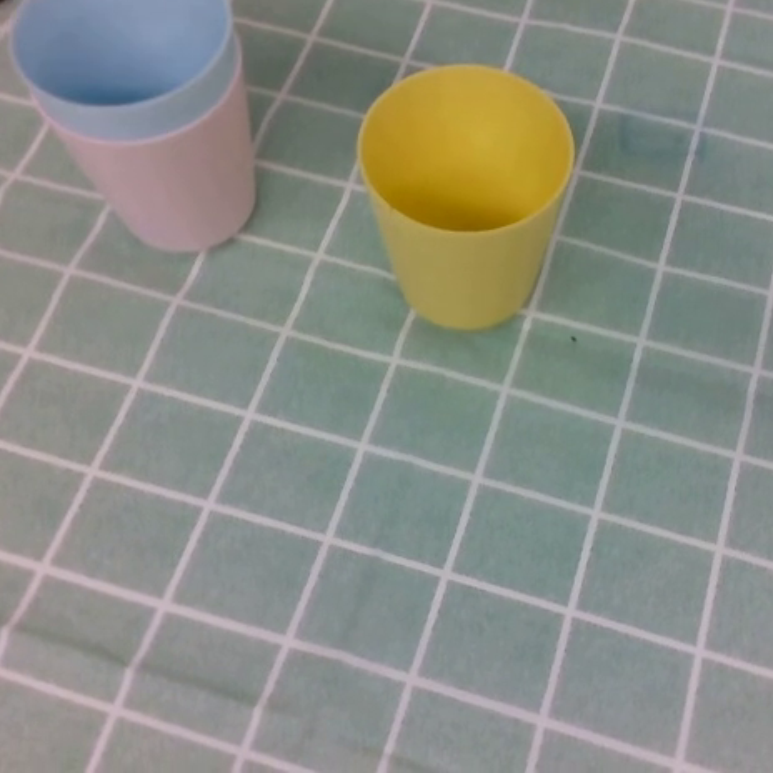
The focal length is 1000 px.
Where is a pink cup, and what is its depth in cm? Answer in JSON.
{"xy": [160, 180], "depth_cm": 38.9}
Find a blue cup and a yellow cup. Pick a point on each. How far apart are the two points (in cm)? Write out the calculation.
Blue cup: at (120, 50), depth ~ 40.2 cm
Yellow cup: at (463, 190), depth ~ 43.0 cm
Gap in the image plane ~ 14.5 cm
Depth gap = 43.0 - 40.2 = 2.8 cm
Total distance = sqrt(gap in the image plane**2 + depth gap**2) = sqrt(14.5**2 + 2.8**2) = 14.8 cm
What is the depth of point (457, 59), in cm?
49.9
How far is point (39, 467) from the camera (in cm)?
39.7
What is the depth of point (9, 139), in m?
0.468
